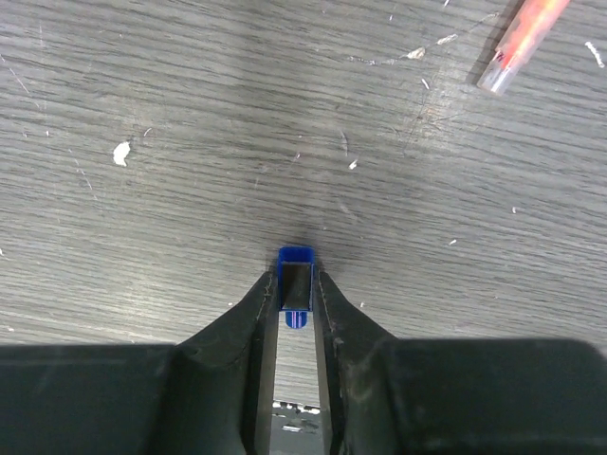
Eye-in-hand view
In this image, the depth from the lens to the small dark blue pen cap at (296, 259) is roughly 14 cm.
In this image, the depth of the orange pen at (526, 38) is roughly 10 cm.
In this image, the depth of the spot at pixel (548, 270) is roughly 14 cm.
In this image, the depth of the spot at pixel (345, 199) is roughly 13 cm.
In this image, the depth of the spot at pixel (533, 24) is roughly 10 cm.
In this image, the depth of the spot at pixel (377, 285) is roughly 15 cm.
